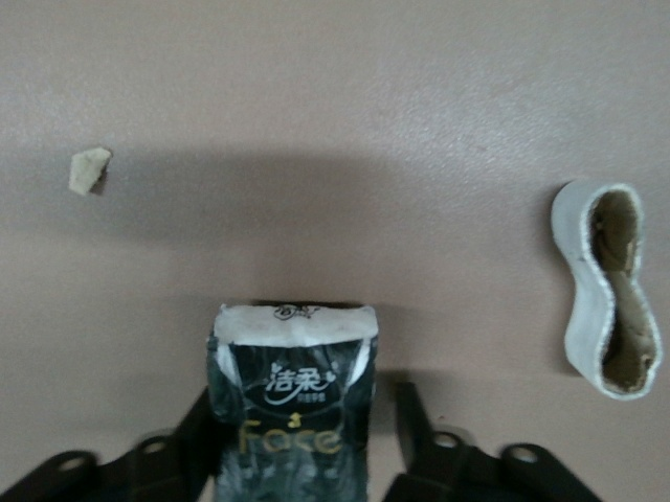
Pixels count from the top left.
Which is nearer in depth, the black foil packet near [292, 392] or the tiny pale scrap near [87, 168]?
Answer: black foil packet
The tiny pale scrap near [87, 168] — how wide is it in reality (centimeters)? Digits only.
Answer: 1.1
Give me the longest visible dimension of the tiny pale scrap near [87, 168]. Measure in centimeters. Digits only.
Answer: 1.8
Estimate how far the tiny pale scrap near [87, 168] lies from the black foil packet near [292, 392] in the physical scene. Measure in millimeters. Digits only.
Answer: 105
